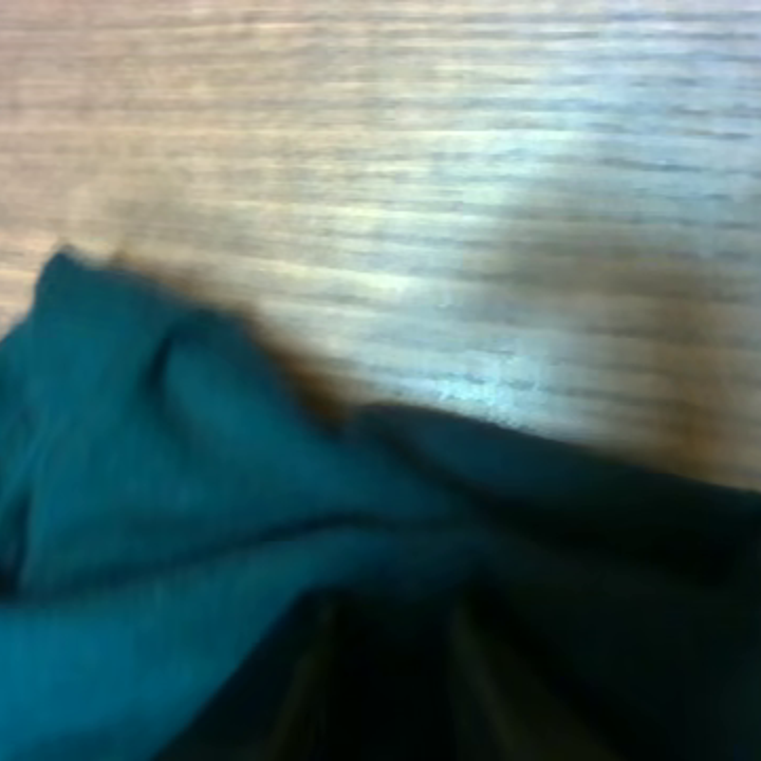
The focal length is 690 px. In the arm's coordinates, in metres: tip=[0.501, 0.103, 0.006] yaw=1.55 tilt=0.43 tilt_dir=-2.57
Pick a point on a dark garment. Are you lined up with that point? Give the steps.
Dark garment: pixel (157, 529)
Spot straight below the gripper: (407, 597)
Gap right in the picture ≈ -0.036 m
Gap up in the picture ≈ 0.010 m
Picture right, in the arm's axes = (cos(yaw), sin(yaw)) = (cos(1.55), sin(1.55)) = (0.021, 1.000)
Picture up, in the arm's axes = (-sin(yaw), cos(yaw)) = (-1.000, 0.021)
Move = gap right · picture right + gap up · picture up = -0.036 · (0.021, 1.000) + 0.010 · (-1.000, 0.021) = (-0.011, -0.036) m
New position = tip + move = (0.501, 0.103) + (-0.011, -0.036) = (0.490, 0.067) m
Length of the move = √((-0.011)² + (-0.036)²) = 0.038 m
Lined up (within 0.02 m)? 0.038 ≥ 0.02, so no
